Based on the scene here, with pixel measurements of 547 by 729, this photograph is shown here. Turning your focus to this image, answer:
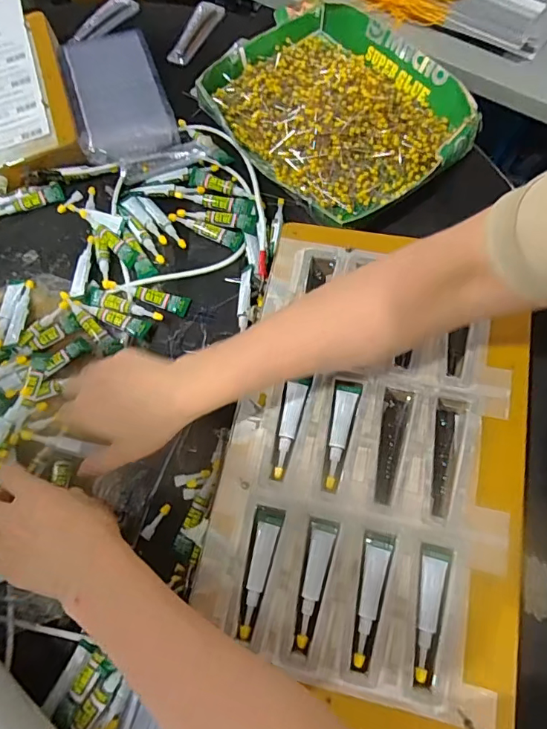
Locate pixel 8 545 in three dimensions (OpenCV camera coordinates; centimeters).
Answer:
(-18.6, 12.6, 33.7)

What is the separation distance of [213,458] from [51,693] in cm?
20.4

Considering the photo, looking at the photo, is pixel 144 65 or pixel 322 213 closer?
pixel 322 213

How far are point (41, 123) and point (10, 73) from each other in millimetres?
103

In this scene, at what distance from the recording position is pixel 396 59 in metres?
0.535

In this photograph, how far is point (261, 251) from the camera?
0.471 m

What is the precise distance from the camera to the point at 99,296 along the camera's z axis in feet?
1.573

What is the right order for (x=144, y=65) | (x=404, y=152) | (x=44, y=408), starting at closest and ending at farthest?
1. (x=44, y=408)
2. (x=404, y=152)
3. (x=144, y=65)

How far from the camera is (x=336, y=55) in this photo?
1.821 feet

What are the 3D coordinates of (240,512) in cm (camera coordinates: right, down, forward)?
(-2.5, 11.3, 36.8)

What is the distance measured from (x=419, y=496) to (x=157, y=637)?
205 mm

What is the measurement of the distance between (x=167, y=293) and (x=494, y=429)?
31.8 centimetres

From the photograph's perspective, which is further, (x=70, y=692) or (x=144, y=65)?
(x=144, y=65)

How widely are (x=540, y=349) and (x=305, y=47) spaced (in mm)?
449

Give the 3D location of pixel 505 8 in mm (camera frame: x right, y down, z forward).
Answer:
(260, -398, 528)

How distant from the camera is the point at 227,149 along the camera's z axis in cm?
53.1

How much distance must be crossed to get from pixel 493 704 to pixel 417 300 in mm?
266

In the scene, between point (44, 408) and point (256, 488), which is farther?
point (44, 408)

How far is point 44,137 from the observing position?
524 millimetres

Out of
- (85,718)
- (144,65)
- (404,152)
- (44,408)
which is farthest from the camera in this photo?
(144,65)

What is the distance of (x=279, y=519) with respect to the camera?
0.366m

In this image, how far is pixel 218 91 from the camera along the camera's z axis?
55.2 cm

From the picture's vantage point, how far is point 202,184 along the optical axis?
51.7cm
